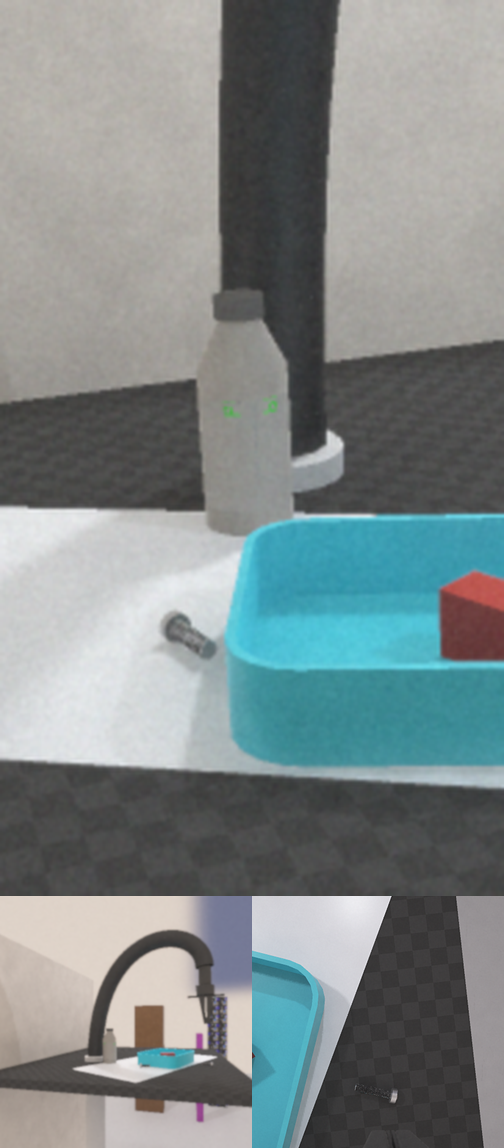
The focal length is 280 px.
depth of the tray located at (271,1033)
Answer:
About 280 mm.
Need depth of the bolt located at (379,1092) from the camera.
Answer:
About 280 mm.
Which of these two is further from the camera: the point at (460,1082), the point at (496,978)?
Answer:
The point at (496,978).
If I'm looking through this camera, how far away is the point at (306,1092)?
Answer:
About 285 mm.
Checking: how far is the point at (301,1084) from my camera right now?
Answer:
About 259 mm.
